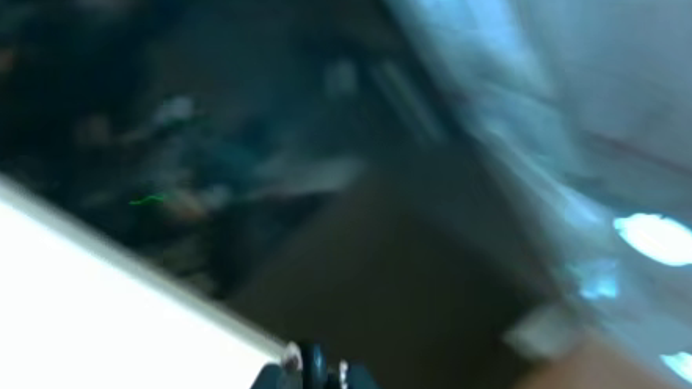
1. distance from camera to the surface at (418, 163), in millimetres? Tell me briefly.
About 1083 millimetres from the camera.
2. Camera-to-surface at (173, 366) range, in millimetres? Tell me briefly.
599 millimetres from the camera.
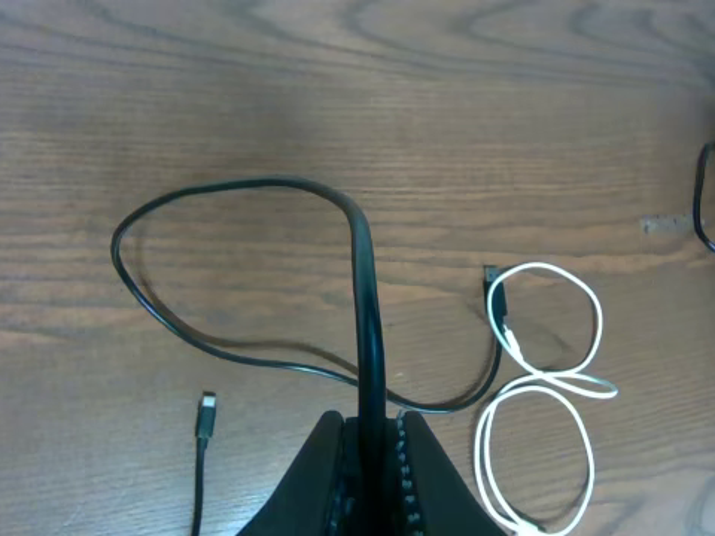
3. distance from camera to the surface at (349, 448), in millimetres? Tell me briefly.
About 85 millimetres from the camera.
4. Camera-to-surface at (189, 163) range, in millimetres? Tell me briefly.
346 millimetres from the camera.
